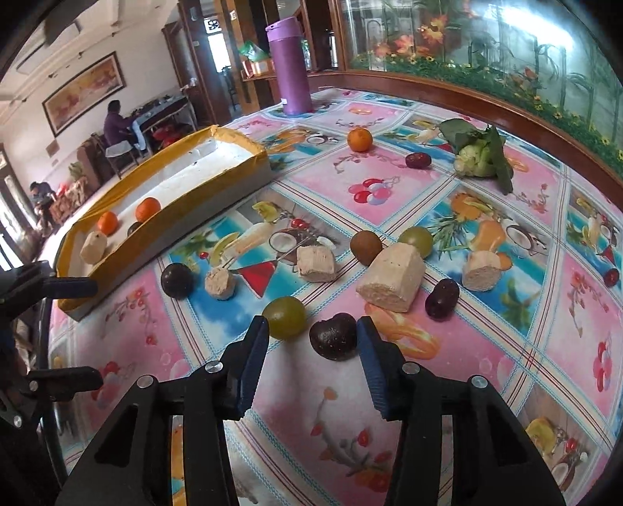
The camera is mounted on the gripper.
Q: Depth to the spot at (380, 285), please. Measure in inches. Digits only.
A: 4.8
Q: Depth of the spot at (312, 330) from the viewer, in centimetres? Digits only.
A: 12.4
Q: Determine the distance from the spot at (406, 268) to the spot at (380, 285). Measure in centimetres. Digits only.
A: 1.8
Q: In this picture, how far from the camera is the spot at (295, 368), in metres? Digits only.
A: 0.126
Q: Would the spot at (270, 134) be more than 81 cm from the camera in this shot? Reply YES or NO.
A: NO
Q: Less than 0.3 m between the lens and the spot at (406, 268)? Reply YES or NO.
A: YES
